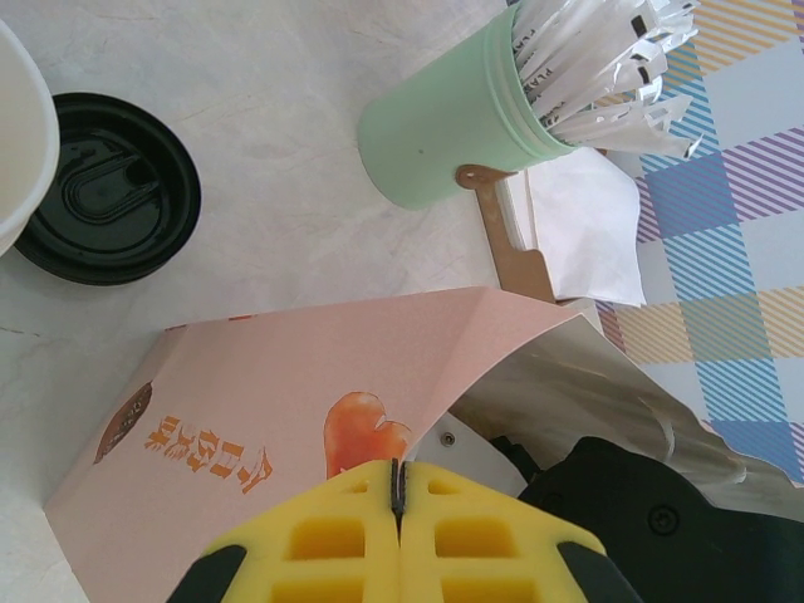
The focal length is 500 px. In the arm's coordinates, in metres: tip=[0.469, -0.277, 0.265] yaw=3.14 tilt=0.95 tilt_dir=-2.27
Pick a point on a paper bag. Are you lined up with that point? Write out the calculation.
Paper bag: at (253, 402)
Where the gripper would land if lowered straight down: (255, 467)
Error right in the image ≈ 0.010 m
Error up in the image ≈ 0.019 m
Image right, in the arm's axes = (cos(yaw), sin(yaw)) = (cos(3.14), sin(3.14)) = (-1.000, 0.002)
Image up, in the arm's axes = (-sin(yaw), cos(yaw)) = (-0.002, -1.000)
Move = error right × image right + error up × image up = 0.010 × (-1.000, 0.002) + 0.019 × (-0.002, -1.000) = (-0.010, -0.019) m
Goal = tip + move = (0.469, -0.277) + (-0.010, -0.019) = (0.459, -0.296) m
Distance to move = √((-0.010)² + (-0.019)²) = 0.021 m
Lined up (within 0.02 m)? 0.021 ≥ 0.02, so no
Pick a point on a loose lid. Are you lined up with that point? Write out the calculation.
Loose lid: at (107, 189)
Where the gripper would land if lowered straight down: (255, 467)
Error right in the image ≈ -0.020 m
Error up in the image ≈ 0.130 m
Image right, in the arm's axes = (cos(yaw), sin(yaw)) = (cos(3.14), sin(3.14)) = (-1.000, 0.002)
Image up, in the arm's axes = (-sin(yaw), cos(yaw)) = (-0.002, -1.000)
Move = error right × image right + error up × image up = -0.020 × (-1.000, 0.002) + 0.130 × (-0.002, -1.000) = (0.020, -0.130) m
Goal = tip + move = (0.469, -0.277) + (0.020, -0.130) = (0.489, -0.407) m
Distance to move = √(0.020² + (-0.130)²) = 0.132 m
Lined up (within 0.02 m)? 0.132 ≥ 0.02, so no
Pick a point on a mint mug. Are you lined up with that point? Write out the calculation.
Mint mug: at (440, 126)
Where the gripper would land if lowered straight down: (255, 467)
Error right in the image ≈ 0.173 m
Error up in the image ≈ 0.217 m
Image right, in the arm's axes = (cos(yaw), sin(yaw)) = (cos(3.14), sin(3.14)) = (-1.000, 0.002)
Image up, in the arm's axes = (-sin(yaw), cos(yaw)) = (-0.002, -1.000)
Move = error right × image right + error up × image up = 0.173 × (-1.000, 0.002) + 0.217 × (-0.002, -1.000) = (-0.173, -0.217) m
Goal = tip + move = (0.469, -0.277) + (-0.173, -0.217) = (0.296, -0.494) m
Distance to move = √((-0.173)² + (-0.217)²) = 0.278 m
Lined up (within 0.02 m)? 0.278 ≥ 0.02, so no
